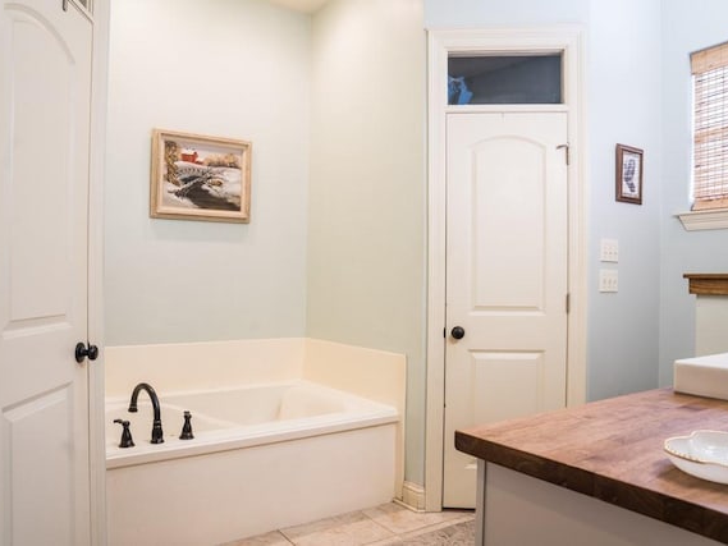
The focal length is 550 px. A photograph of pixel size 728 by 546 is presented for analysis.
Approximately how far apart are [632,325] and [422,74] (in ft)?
5.79

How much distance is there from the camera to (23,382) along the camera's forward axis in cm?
145

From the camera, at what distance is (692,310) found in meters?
3.18

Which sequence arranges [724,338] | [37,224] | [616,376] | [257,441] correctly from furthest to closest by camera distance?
1. [616,376]
2. [257,441]
3. [724,338]
4. [37,224]

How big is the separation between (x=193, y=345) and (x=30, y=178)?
74.9 inches

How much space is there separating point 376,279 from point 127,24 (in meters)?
1.98

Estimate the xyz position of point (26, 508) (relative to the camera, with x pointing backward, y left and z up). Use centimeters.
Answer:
(-147, 91, -63)

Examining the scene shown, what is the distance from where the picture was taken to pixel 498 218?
279 centimetres

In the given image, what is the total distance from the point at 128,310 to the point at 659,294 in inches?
120

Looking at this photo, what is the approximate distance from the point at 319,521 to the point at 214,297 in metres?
1.44

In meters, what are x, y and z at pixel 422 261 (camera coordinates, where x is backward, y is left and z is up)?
(-2.79, -0.29, 0.06)

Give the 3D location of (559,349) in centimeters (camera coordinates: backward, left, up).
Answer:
(-276, -97, -38)

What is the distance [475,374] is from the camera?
278cm

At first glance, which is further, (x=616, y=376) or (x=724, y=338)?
(x=616, y=376)

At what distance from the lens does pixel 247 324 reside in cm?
347

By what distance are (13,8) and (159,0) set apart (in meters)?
1.97

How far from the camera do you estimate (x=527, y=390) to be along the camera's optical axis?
9.08ft

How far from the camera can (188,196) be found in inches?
127

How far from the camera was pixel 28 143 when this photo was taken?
1.48 meters

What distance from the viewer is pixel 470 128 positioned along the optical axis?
2798 mm

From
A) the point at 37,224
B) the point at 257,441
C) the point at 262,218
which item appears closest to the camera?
the point at 37,224

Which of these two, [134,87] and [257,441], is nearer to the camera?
[257,441]

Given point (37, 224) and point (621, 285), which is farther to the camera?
point (621, 285)
